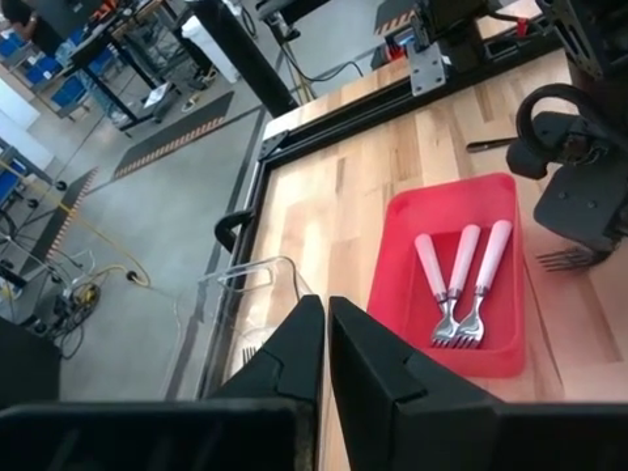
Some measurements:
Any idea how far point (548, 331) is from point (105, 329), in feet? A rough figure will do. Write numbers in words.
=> eight feet
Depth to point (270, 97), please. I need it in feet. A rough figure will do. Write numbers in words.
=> seven feet
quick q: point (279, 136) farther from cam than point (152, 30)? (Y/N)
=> N
